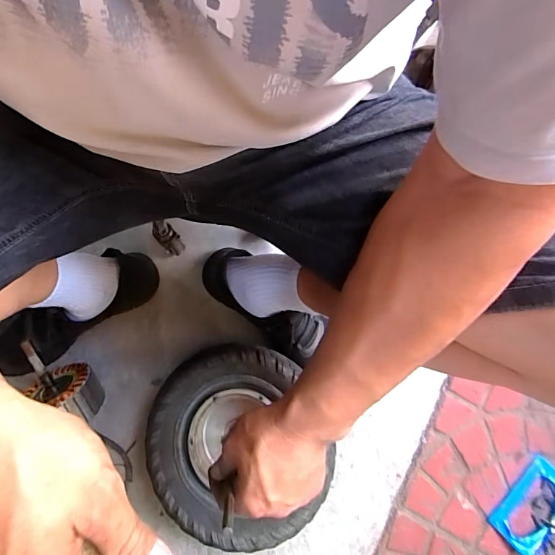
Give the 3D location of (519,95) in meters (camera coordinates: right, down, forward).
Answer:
(0.104, -0.081, 0.190)

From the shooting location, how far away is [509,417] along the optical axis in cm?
70.1

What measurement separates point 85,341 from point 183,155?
1.486ft

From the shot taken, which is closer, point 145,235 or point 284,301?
point 284,301

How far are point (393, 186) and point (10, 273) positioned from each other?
0.324 m

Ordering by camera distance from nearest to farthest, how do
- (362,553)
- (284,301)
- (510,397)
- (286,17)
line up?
1. (286,17)
2. (284,301)
3. (362,553)
4. (510,397)

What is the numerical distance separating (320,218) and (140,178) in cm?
17.5

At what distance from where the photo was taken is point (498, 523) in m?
0.676

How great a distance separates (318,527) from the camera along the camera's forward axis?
2.059 ft

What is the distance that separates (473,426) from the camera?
688mm

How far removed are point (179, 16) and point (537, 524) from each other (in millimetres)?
822

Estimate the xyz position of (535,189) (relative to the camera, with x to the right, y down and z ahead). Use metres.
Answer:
(0.131, -0.047, 0.228)

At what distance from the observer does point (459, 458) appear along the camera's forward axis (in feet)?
2.212

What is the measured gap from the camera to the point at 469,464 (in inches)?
26.79

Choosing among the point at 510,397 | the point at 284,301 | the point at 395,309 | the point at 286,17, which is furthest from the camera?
the point at 510,397

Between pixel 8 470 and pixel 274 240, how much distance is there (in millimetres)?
296

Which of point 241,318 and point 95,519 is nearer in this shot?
point 95,519

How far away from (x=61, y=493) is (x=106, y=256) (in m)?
0.417

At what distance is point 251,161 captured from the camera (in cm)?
34.9

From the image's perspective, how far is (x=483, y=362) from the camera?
1.194 ft

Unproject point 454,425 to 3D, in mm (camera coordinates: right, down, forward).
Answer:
(261, 222, 679)

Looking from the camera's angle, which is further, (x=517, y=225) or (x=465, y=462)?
(x=465, y=462)

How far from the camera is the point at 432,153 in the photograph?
0.901 feet
